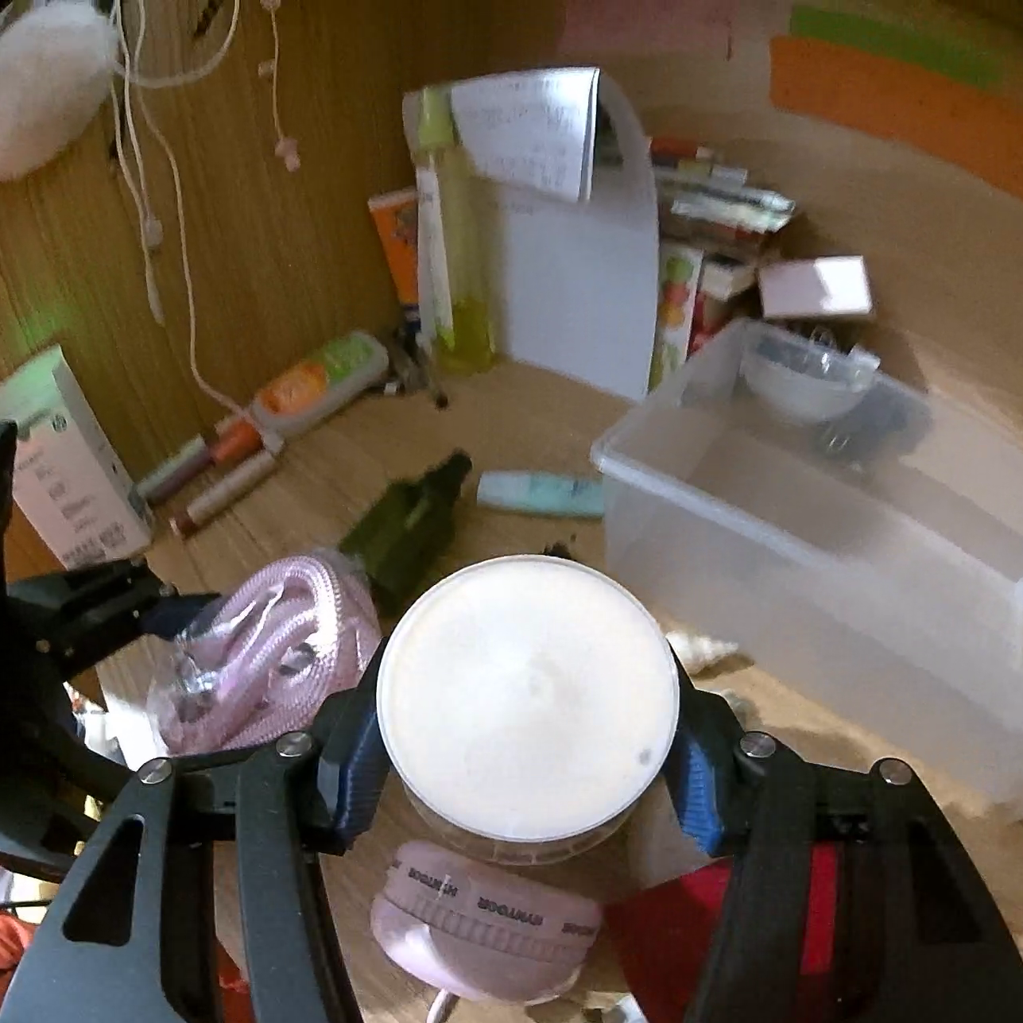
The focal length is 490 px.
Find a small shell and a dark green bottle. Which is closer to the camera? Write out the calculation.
Small shell: at (700, 649), depth ≈ 18.0 cm
Dark green bottle: at (410, 525), depth ≈ 21.2 cm
Depths: 18.0 < 21.2
Closer to the camera: small shell
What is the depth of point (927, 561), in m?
0.21
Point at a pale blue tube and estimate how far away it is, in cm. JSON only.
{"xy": [541, 494], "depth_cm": 24.6}
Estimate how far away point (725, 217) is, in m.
0.21
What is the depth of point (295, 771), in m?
0.07
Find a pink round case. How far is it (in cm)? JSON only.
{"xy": [482, 923], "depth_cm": 8.5}
